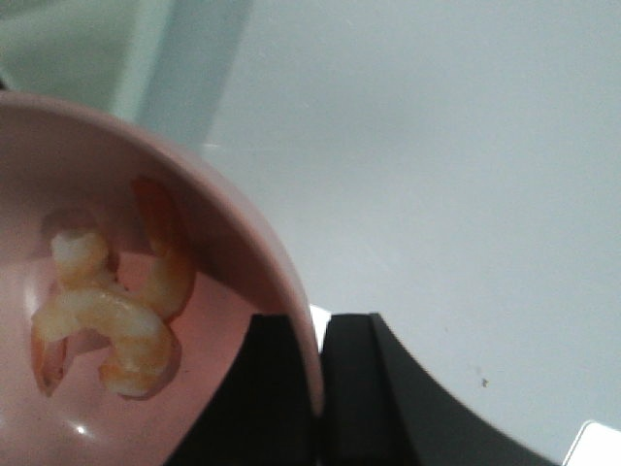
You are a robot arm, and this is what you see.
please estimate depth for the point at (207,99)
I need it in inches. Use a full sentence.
In this image, the depth of the point at (207,99) is roughly 8.7 in.
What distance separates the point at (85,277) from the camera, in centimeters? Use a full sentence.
The camera sees the point at (85,277) at a depth of 15.3 cm.
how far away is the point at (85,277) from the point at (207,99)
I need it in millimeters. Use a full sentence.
Going straight from the point at (207,99) to the point at (85,277) covers 103 mm.
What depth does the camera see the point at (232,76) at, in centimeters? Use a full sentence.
From the viewpoint of this photo, the point at (232,76) is 21.9 cm away.
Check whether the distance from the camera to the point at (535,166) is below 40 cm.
Yes.
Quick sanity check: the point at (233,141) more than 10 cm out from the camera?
Yes.
